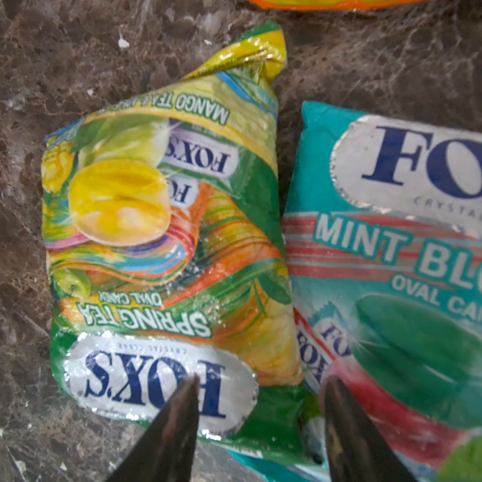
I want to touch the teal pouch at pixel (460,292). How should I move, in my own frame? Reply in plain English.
To touch the teal pouch at pixel (460,292), the robot must shift its gripper 2.5 inches to the right, 1.4 inches up and 0.2 inches forward.

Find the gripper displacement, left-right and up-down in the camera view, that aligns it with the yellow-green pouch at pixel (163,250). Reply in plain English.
The sideways and vertical offset from the gripper's axis to the yellow-green pouch at pixel (163,250) is 1.4 inches to the left and 1.5 inches up.

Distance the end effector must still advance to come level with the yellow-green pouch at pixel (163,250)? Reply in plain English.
Only counting the approach direction, the yellow-green pouch at pixel (163,250) is forward of the fingertip plane by 1.1 inches.

